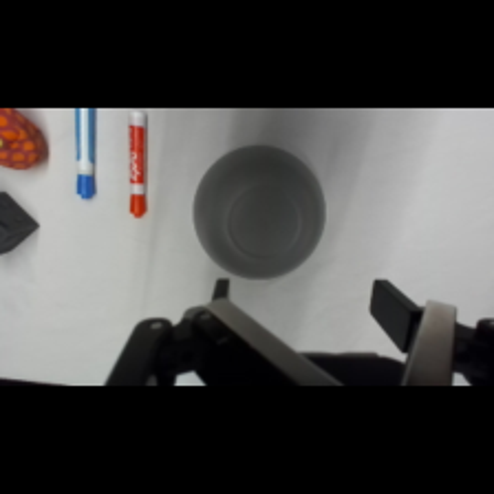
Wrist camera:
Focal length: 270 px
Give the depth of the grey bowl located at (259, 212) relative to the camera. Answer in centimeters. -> The depth is 29.6 cm.
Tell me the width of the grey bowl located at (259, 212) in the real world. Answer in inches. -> 6.3 in
